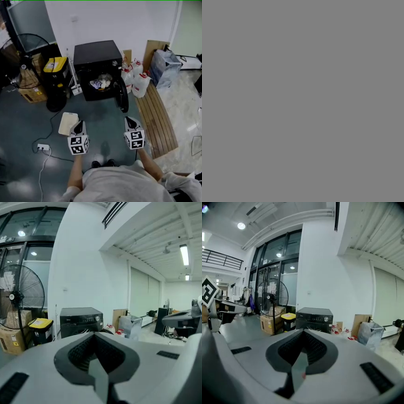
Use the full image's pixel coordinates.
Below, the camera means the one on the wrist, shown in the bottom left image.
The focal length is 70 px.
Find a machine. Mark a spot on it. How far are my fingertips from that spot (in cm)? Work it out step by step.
Where the fingertips would meet: at (97, 329), depth ≈ 11.0 cm
Machine: at (81, 320), depth ≈ 87.1 cm
Ahead = object depth - fingertip depth = 87.1 - 11.0 = 76.1 cm
Right of the fingertips ≈ -15.6 cm
Down from the fingertips ≈ 24.7 cm
Straight-line distance = √(ahead² + right² + down²) = √(76.1² + (-15.6)² + 24.7²) = 81.5 cm
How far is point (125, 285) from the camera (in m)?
2.175
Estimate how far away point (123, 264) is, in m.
2.135
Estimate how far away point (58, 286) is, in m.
1.439
